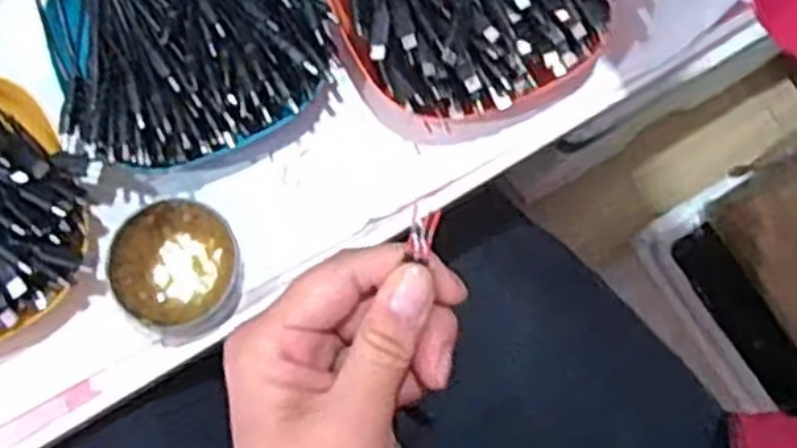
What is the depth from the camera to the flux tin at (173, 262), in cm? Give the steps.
Edge pixels: (173, 197), (173, 342)
True size across the view ≈ 7.2 cm
Size in the image = 342 − 197 = 145 px
Focal length ≈ 890 px
Depth = focal length × true size ÷ size in the image = 890 × 7.2 ÷ 145 = 44.2 cm
